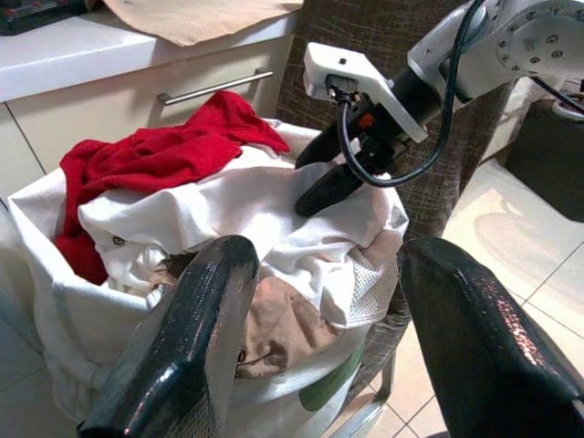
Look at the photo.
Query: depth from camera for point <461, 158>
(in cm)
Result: 47.1 centimetres, roughly.
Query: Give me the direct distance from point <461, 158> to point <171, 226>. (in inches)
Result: About 14.3 inches.
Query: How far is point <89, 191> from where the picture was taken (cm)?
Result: The camera is 37.7 centimetres from point <89, 191>.
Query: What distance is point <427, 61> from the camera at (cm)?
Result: I'd say 27.9 centimetres.
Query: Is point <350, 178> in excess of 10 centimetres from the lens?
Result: yes
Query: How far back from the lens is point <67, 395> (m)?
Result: It's 0.349 metres away.
